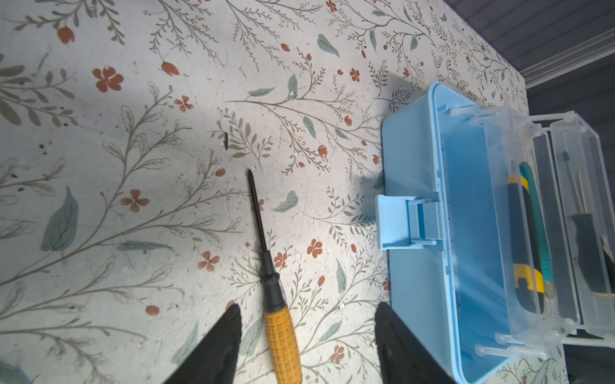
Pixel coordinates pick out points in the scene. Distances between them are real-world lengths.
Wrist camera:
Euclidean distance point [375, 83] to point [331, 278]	9.2 inches
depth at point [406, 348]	2.7 inches
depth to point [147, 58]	6.3 inches
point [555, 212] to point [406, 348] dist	13.7 inches
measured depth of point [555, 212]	10.7 inches
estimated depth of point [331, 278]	8.4 inches
